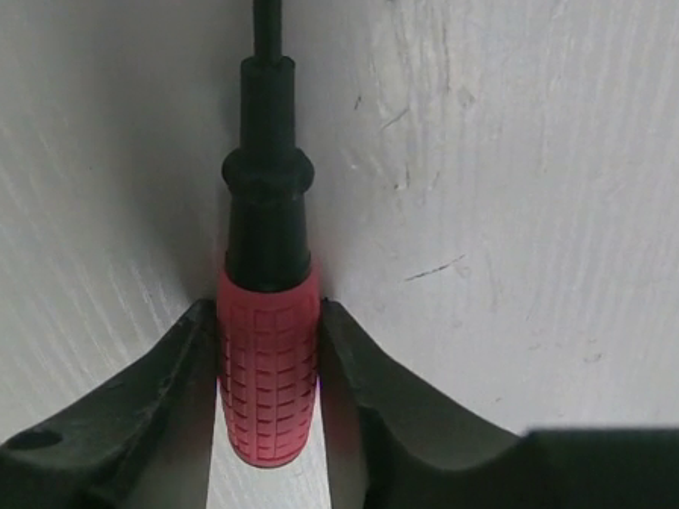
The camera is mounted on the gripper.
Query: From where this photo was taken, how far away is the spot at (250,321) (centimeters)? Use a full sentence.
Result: The spot at (250,321) lies at roughly 12.8 centimeters from the camera.
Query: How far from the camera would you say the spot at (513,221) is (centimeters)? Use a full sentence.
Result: The spot at (513,221) has a depth from the camera of 14.1 centimeters.
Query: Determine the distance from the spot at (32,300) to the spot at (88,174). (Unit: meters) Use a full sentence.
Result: The spot at (88,174) lies at a distance from the spot at (32,300) of about 0.039 meters.
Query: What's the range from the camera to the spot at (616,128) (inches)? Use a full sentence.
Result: The spot at (616,128) lies at roughly 5.1 inches from the camera.
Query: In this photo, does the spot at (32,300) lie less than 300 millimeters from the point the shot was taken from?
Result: yep
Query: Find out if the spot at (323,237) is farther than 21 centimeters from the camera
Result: nope
